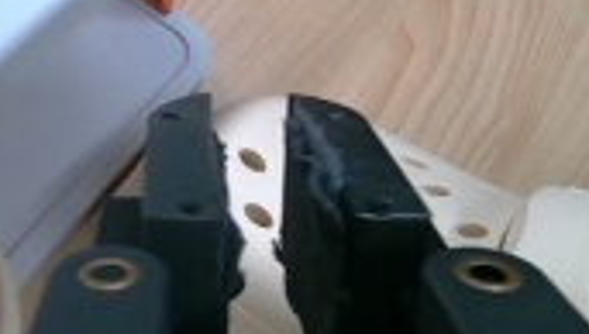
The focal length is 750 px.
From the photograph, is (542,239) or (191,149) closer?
(191,149)

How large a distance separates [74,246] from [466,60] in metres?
0.228

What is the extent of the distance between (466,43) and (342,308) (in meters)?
0.347

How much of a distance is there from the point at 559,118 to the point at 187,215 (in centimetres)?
36.0

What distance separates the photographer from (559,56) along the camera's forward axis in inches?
16.88

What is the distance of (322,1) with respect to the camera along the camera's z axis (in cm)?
38.1

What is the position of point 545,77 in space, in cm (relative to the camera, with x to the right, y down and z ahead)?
(12.9, -4.7, 41.6)

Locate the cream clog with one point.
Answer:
(459, 215)

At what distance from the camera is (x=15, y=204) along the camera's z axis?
0.260 meters

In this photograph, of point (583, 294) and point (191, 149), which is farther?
point (583, 294)

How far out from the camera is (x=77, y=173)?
0.275 metres

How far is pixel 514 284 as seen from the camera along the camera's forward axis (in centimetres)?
7.5

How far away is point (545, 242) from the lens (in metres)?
0.230

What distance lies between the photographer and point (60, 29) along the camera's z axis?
11.5 cm

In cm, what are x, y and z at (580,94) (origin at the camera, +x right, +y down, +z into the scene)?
(14.7, -3.8, 41.9)

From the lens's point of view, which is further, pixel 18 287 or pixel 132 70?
pixel 132 70

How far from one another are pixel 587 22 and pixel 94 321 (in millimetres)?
440

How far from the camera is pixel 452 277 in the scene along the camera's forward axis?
7.4cm
